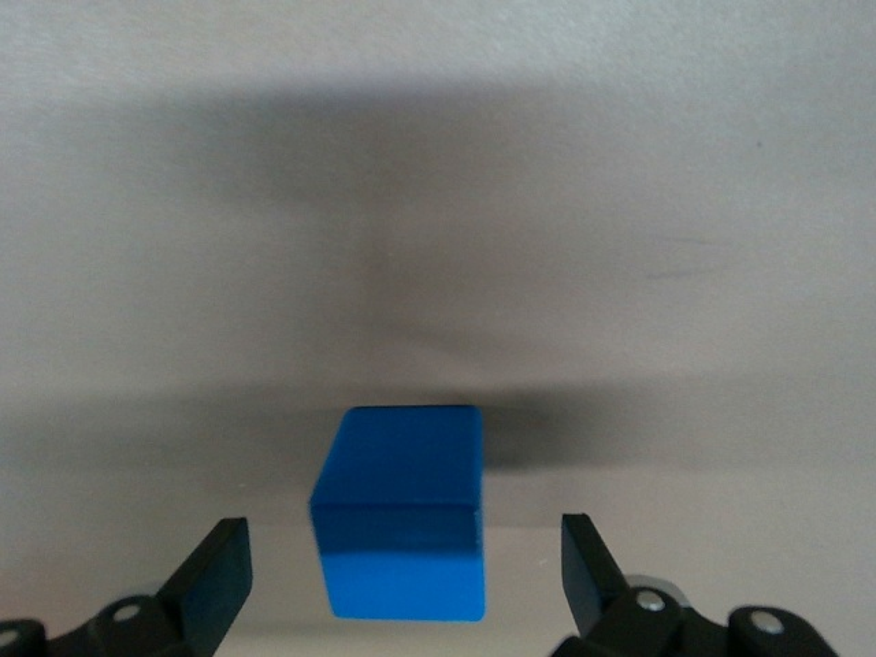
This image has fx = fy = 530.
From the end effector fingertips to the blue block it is 1.8 cm.
